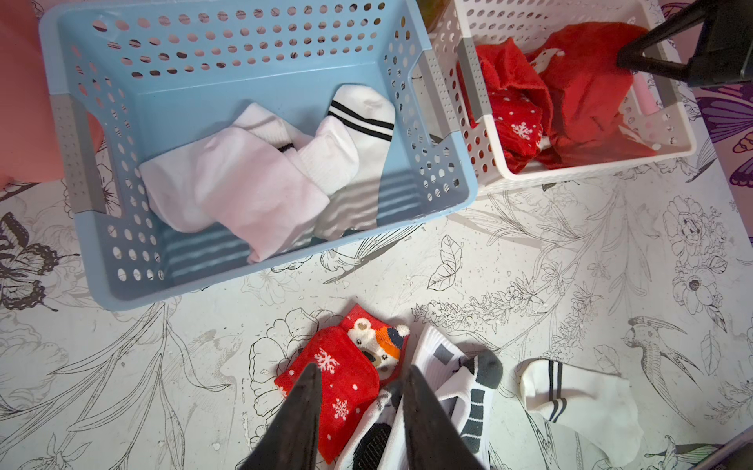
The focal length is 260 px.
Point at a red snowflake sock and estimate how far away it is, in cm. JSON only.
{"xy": [380, 340], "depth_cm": 27.0}
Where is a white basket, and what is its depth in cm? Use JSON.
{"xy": [490, 22], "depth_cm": 32.7}
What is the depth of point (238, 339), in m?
0.25
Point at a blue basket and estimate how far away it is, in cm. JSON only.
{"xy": [166, 69], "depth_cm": 25.1}
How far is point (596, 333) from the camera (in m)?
0.35
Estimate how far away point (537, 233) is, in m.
0.35
